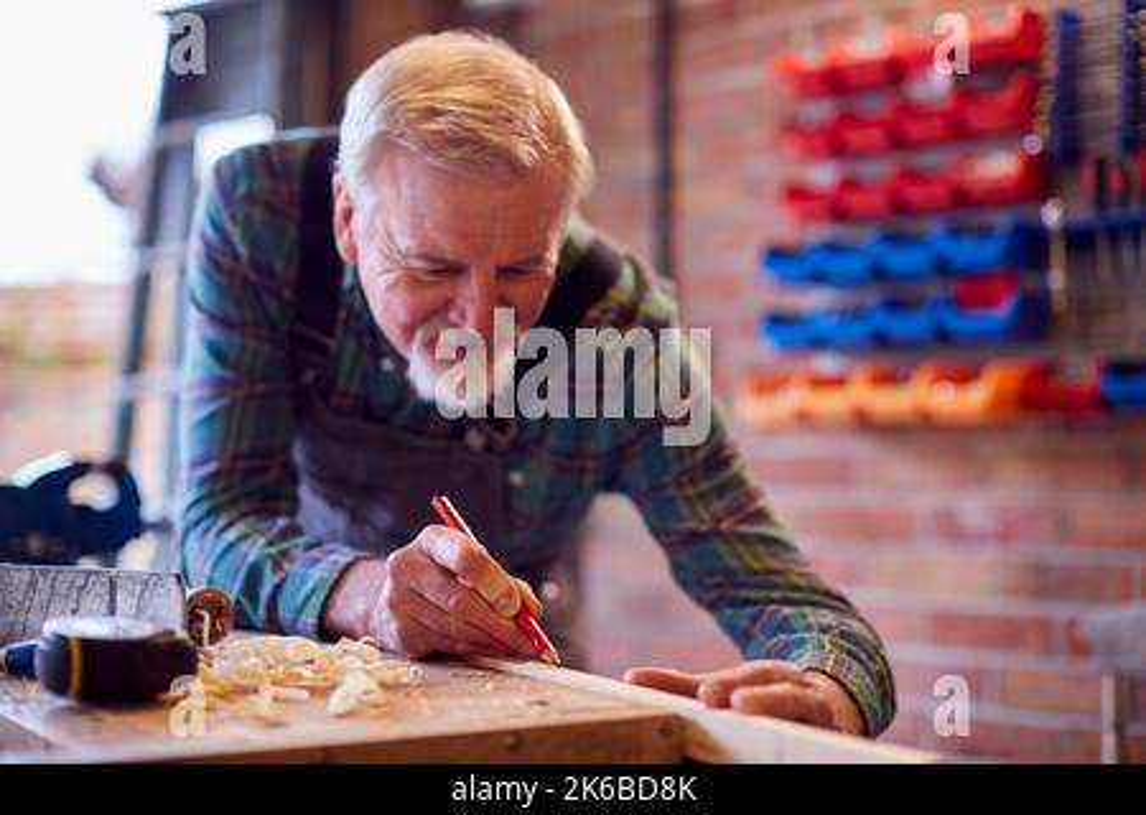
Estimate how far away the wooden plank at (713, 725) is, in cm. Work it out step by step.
Edges: (482, 660), (938, 761)
True span: about 27.2 cm
Span in pixels = sqrt((938 - 482)^2 + (761 - 660)^2) = 467 px
Focal length: about 1510 px
Distance from the camera = focal length * true span / span in pixels = 1510 * 27.2 / 467 = 87.9 cm
